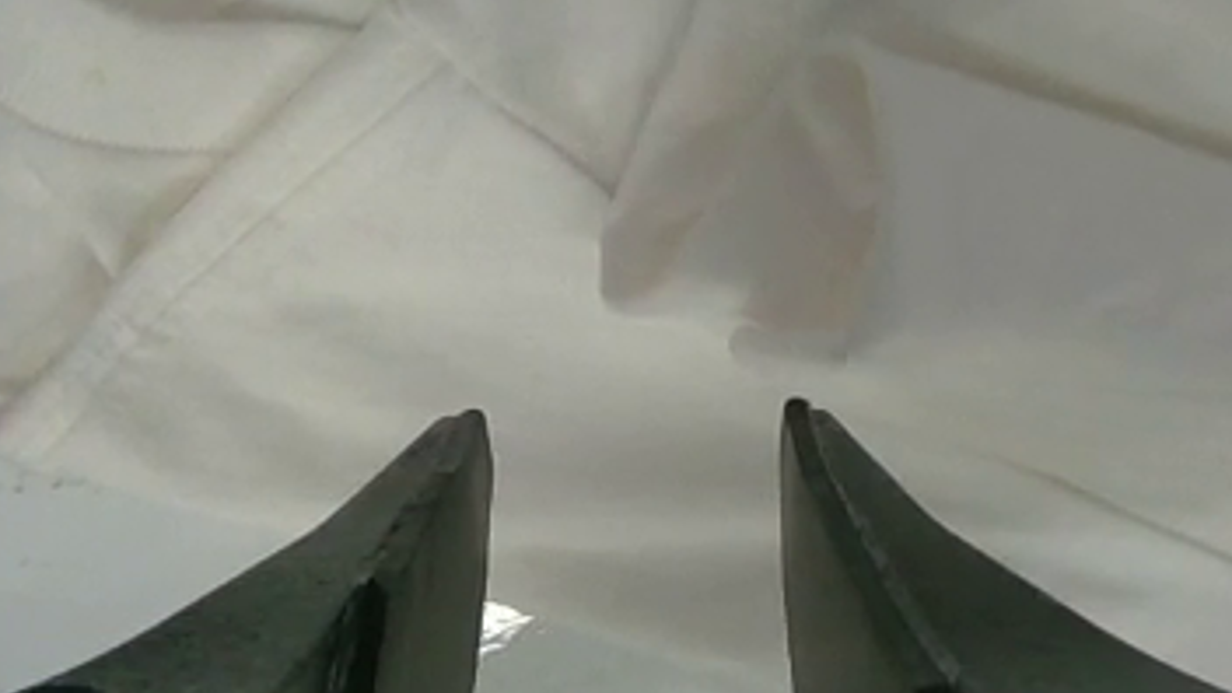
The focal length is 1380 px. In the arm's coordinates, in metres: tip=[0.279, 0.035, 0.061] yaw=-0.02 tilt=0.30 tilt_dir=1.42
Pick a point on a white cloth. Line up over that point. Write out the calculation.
White cloth: at (1149, 61)
Spot straight below the gripper: (617, 247)
Error right in the picture ≈ 0.066 m
Error up in the picture ≈ 0.027 m
Picture right, in the arm's axes = (cos(yaw), sin(yaw)) = (cos(-0.02), sin(-0.02)) = (1.000, -0.020)
Picture up, in the arm's axes = (-sin(yaw), cos(yaw)) = (0.020, 1.000)
Move = error right × picture right + error up × picture up = 0.066 × (1.000, -0.020) + 0.027 × (0.020, 1.000) = (0.067, 0.026) m
Goal = tip + move = (0.279, 0.035) + (0.067, 0.026) = (0.346, 0.061) m
Length of the move = √(0.067² + 0.026²) = 0.072 m
Lined up already (within 0.02 m)? 0.072 ≥ 0.02, so no
